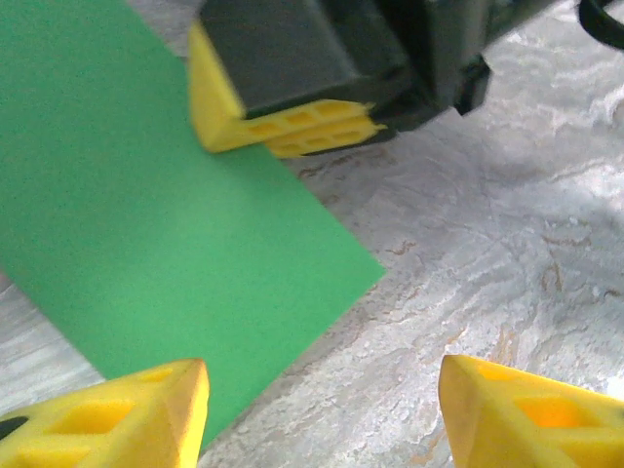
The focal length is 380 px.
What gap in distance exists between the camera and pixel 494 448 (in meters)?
0.07

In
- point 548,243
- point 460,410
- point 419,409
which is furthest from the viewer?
point 548,243

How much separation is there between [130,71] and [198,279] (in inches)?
3.36

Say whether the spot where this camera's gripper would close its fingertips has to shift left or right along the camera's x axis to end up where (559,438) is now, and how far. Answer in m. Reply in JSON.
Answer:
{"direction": "right", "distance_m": 0.035}

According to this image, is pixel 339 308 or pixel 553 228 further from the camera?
pixel 553 228

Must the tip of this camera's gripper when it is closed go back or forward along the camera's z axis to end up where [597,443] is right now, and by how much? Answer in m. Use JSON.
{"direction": "back", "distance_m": 0.036}

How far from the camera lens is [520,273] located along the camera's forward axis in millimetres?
198

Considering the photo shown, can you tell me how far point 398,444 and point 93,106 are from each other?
0.592 ft

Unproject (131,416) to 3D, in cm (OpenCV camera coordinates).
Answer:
(-3.1, 3.1, 6.4)

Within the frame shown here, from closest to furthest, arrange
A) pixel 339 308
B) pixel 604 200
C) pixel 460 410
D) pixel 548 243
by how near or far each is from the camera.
pixel 460 410, pixel 339 308, pixel 548 243, pixel 604 200

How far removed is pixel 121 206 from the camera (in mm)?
138

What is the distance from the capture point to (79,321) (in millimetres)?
133

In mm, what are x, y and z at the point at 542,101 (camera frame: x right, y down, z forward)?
(142, -83, 238)

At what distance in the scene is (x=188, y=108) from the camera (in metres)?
0.14

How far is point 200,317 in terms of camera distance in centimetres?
13.4

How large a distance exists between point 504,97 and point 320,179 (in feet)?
0.44

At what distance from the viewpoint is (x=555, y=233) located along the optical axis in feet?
0.69

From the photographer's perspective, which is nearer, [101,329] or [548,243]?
[101,329]

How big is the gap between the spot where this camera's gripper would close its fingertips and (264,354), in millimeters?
45

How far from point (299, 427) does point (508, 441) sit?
0.338 ft

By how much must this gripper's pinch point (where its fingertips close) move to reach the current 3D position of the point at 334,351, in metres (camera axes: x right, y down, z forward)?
(0.006, 0.014, 0.066)

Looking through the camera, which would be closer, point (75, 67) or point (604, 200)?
point (75, 67)

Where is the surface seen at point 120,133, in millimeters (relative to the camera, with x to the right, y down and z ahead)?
(-74, -38, 142)

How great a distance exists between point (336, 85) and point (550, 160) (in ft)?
0.61

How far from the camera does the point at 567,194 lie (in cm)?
22.3

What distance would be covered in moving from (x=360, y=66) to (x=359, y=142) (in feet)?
0.16

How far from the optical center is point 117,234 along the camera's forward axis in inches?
5.40
